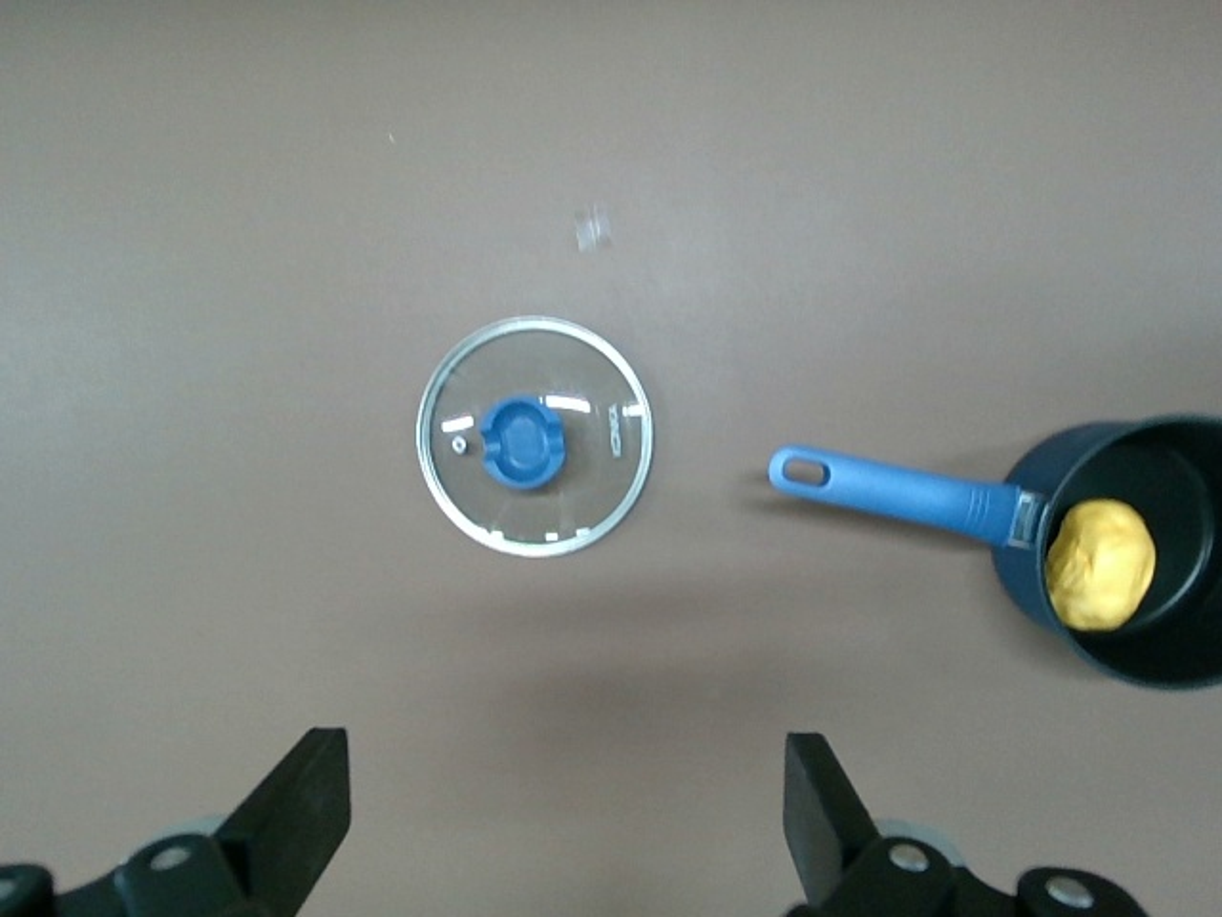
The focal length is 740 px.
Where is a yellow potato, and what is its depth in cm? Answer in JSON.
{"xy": [1100, 554], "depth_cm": 45.8}
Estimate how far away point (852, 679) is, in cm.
54.7
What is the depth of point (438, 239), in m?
0.536
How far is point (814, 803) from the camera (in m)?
0.125
